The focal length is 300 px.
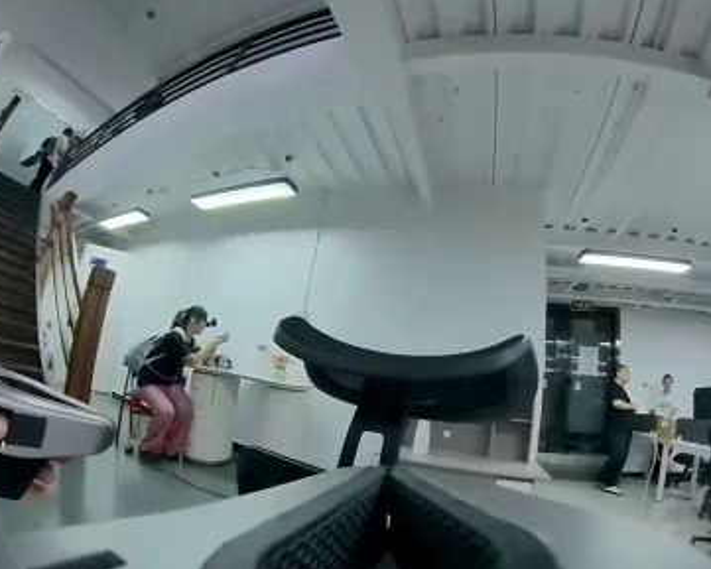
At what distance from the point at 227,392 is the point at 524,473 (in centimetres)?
219.2

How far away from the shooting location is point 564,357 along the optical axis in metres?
3.863

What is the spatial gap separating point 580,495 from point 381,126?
4.223 metres

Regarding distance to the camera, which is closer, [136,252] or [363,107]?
[363,107]

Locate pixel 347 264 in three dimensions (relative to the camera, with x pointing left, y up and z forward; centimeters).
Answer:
(7.0, 17.5, 264.9)

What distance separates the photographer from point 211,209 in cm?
370.7

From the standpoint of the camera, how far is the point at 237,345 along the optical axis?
2.782 metres

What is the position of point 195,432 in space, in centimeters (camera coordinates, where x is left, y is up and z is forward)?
(127.1, -111.1, 203.0)

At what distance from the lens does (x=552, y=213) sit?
260.4cm

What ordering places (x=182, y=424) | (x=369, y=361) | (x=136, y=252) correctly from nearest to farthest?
(x=369, y=361) → (x=182, y=424) → (x=136, y=252)

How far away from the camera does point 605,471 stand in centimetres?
268.9

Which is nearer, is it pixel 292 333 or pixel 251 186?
pixel 292 333

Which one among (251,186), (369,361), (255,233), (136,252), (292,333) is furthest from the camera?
(136,252)

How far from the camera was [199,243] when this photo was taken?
11.671ft

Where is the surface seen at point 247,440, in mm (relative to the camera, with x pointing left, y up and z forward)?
(962, -1313, 2305)

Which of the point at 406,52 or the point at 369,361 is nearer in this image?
the point at 369,361

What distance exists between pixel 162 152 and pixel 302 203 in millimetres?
1520

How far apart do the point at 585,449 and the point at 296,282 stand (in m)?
4.655

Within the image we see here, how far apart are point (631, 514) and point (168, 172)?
5.951m

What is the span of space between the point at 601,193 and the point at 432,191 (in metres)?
1.547

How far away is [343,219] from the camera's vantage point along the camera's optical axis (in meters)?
2.845

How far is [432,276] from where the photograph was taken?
91.53 inches

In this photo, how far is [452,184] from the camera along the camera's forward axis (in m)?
2.581
